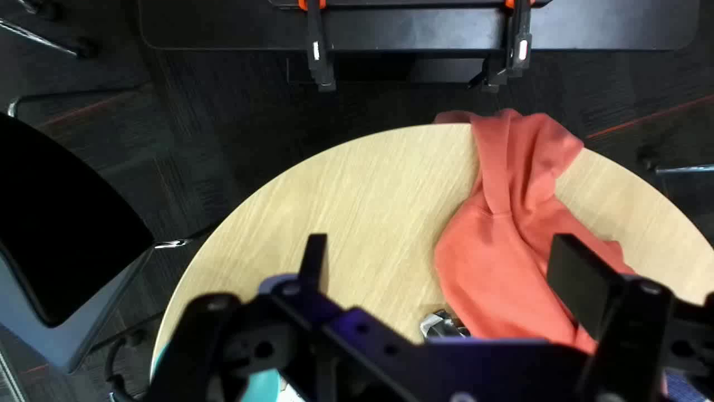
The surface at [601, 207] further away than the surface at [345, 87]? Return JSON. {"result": false}
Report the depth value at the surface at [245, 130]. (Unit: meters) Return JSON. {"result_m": 1.30}
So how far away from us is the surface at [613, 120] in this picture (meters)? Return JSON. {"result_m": 1.31}
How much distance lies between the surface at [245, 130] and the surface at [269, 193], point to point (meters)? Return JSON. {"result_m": 0.80}
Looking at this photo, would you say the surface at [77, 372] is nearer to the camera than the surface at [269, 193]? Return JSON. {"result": false}
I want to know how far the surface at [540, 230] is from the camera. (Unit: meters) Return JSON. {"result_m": 0.53}
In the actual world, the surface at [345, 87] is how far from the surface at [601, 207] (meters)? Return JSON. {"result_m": 0.89}
